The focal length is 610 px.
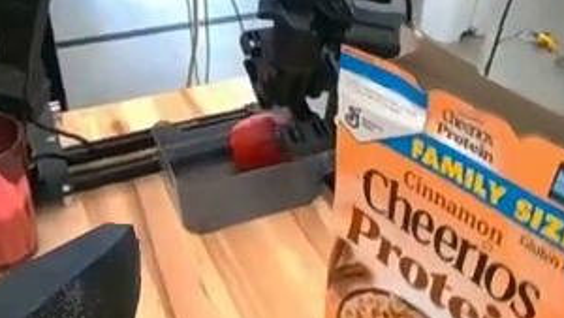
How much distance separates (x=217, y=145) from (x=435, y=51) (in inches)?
18.09

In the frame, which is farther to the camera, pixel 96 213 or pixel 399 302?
pixel 96 213

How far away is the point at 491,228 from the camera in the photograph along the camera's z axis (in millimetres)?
376

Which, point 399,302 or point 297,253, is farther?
point 297,253

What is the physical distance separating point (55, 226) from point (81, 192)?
0.061 m

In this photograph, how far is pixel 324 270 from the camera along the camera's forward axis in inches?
27.23

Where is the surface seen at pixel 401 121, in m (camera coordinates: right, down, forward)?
(0.077, -0.024, 0.390)

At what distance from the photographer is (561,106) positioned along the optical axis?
2.532 meters

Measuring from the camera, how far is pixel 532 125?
329 millimetres

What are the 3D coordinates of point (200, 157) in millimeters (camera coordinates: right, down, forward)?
(-106, -3, 807)

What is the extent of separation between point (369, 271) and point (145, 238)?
320mm

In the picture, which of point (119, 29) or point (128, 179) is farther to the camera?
point (119, 29)

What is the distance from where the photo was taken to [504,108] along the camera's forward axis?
342 millimetres

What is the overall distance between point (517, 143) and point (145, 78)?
234.3 cm

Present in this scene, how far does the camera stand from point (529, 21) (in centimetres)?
319.7

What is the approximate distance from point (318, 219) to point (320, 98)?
0.148m

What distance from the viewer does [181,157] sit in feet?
2.595

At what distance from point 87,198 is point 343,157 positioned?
430 mm

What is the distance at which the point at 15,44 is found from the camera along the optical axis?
64.5cm

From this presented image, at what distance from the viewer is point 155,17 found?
2.998 m

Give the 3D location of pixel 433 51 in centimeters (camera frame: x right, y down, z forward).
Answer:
(10.0, -7.0, 39.6)

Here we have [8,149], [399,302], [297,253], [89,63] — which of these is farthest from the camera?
[89,63]

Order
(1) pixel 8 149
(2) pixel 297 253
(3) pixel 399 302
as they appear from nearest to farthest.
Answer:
(3) pixel 399 302
(1) pixel 8 149
(2) pixel 297 253
